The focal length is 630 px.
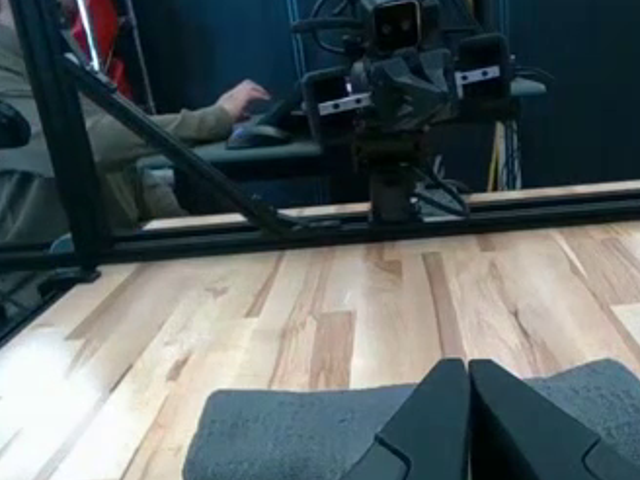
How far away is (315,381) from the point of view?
1.522 ft

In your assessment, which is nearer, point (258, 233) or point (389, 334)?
point (389, 334)

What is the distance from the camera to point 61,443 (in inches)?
17.11

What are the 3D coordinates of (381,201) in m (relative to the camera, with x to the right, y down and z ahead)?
(0.075, -0.045, 0.755)

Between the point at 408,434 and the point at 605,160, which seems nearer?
the point at 408,434

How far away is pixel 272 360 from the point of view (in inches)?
20.06

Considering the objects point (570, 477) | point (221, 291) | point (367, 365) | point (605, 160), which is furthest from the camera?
point (605, 160)

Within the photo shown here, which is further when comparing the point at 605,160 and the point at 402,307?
the point at 605,160

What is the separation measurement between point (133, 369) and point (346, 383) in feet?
0.59

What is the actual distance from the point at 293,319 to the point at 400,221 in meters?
0.23

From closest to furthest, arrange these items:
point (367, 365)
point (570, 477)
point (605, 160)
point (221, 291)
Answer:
point (570, 477) < point (367, 365) < point (221, 291) < point (605, 160)

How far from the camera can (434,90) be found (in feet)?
1.82

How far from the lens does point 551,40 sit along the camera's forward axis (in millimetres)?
1519

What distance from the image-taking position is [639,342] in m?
0.45

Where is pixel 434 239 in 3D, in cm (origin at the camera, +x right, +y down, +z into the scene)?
(13.9, -0.1, 75.6)

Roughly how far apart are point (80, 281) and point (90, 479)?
41.0cm

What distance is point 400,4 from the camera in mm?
555

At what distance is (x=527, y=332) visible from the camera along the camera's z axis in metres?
0.49

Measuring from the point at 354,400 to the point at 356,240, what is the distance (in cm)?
41.6

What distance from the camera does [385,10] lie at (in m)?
0.55

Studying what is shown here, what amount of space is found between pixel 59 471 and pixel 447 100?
0.41m

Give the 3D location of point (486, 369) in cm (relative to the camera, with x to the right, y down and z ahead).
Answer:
(2.6, 2.0, 9.4)

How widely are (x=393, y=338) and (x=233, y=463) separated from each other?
22.0 centimetres
